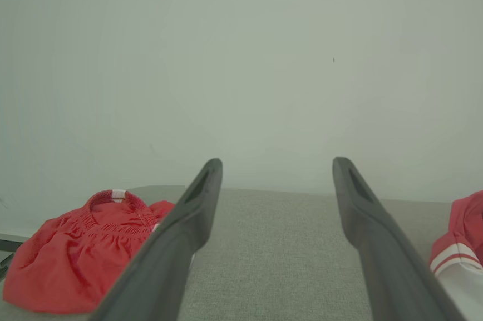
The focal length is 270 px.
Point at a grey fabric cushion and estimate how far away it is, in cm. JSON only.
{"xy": [275, 289], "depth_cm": 27.9}
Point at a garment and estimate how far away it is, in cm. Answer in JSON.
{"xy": [72, 259], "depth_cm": 28.0}
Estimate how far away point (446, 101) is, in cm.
58.1
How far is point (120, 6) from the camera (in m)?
0.545
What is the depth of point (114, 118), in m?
0.615
